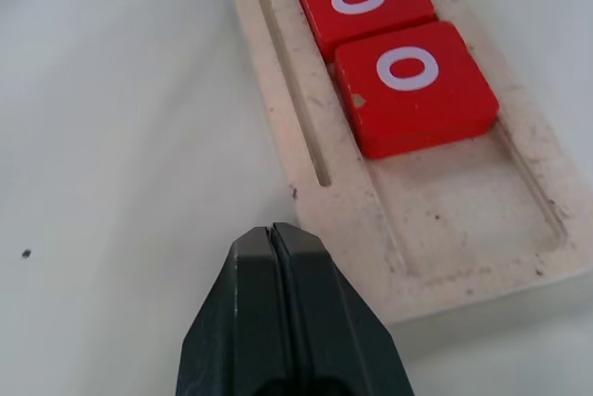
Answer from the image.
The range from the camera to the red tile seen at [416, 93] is 10 cm.
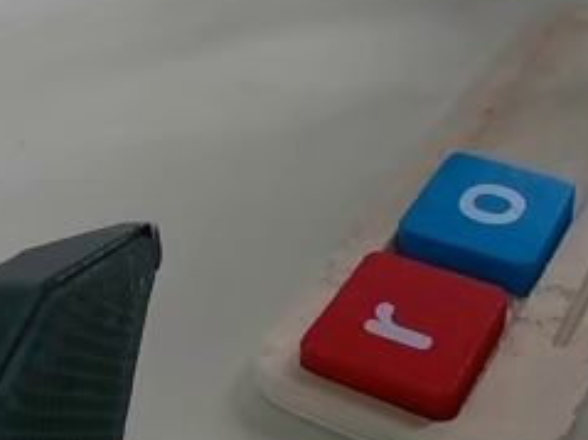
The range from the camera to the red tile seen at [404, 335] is 19 cm.
